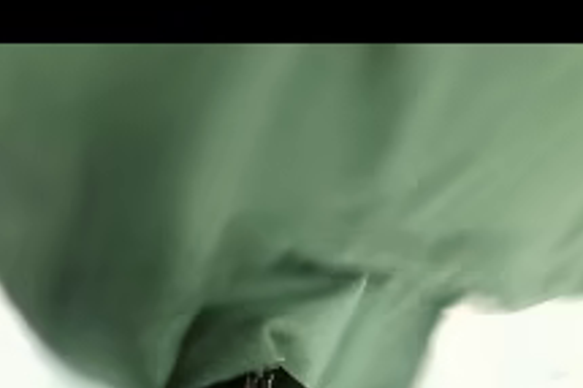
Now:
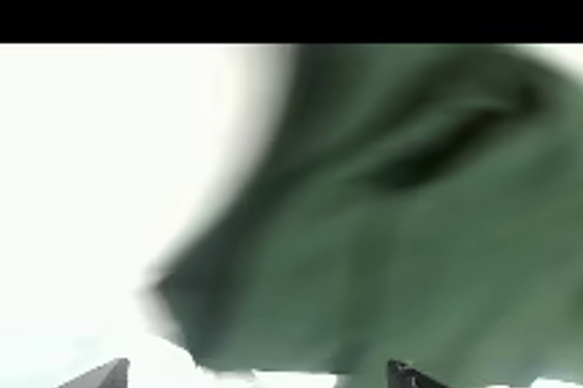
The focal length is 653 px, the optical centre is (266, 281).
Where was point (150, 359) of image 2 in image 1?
out of view
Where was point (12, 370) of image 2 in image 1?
out of view
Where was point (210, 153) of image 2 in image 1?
out of view
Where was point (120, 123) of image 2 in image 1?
out of view
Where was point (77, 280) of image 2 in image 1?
out of view
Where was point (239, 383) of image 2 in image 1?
out of view
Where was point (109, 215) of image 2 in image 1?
out of view
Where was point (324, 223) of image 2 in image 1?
out of view
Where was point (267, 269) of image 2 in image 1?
out of view
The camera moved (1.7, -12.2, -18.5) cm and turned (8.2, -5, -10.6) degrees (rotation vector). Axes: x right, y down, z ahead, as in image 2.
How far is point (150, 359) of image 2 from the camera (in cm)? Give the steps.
In image 1: out of view, so can't triangulate
Depth ≈ 28.0 cm
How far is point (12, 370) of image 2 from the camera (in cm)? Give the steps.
In image 1: out of view, so can't triangulate
Depth ≈ 25.2 cm
